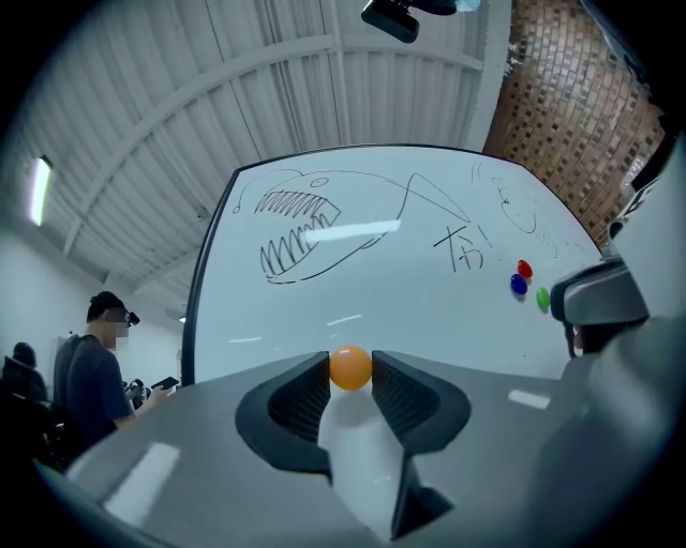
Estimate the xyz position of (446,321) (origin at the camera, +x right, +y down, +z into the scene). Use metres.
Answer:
(0.097, 0.048, 0.139)

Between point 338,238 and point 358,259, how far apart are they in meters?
0.04

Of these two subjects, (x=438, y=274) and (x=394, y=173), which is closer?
(x=438, y=274)

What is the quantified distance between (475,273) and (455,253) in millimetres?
35

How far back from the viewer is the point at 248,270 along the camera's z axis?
17.3cm

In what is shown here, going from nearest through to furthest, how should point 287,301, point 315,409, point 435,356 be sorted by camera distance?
point 315,409 → point 435,356 → point 287,301

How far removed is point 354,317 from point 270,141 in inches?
65.48

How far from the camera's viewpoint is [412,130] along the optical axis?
49.00 inches

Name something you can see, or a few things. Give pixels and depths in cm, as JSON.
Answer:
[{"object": "small round orange magnet", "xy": [351, 367], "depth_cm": 10.6}]

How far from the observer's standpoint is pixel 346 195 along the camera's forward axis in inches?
9.53

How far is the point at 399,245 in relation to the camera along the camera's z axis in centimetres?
18.7

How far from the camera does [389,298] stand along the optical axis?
0.503 ft

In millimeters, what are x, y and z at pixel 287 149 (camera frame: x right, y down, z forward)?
(-531, -1110, 1206)

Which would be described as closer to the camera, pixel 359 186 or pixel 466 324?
pixel 466 324

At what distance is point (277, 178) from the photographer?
28.8cm

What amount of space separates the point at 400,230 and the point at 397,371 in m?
0.17

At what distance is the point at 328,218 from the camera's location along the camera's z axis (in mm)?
213

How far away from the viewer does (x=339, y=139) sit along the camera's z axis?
1.25 metres
